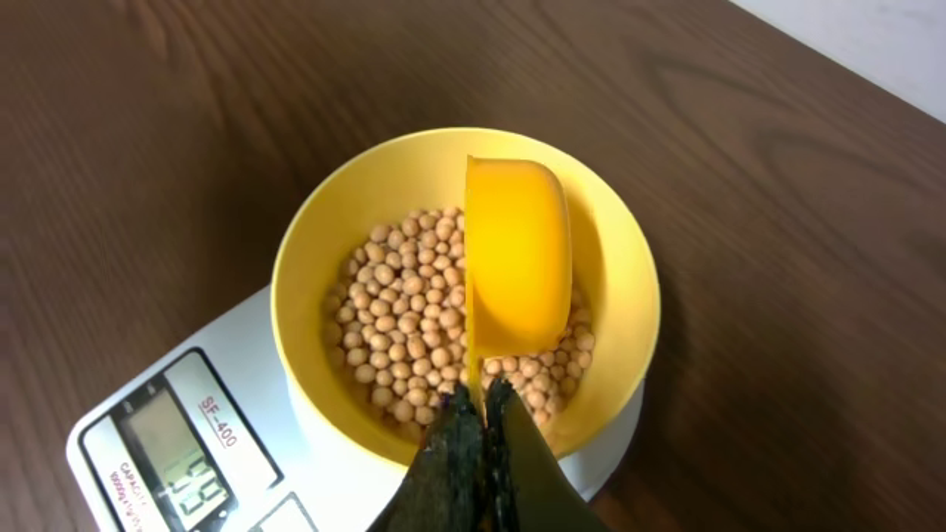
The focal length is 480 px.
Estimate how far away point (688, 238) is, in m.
0.257
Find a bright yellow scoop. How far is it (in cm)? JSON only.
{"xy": [518, 212], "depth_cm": 12.3}
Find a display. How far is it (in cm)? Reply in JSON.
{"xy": [192, 489], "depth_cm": 17.4}
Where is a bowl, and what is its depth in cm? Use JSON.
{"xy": [402, 178], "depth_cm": 17.5}
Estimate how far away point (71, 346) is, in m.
0.216
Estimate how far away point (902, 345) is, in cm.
23.5
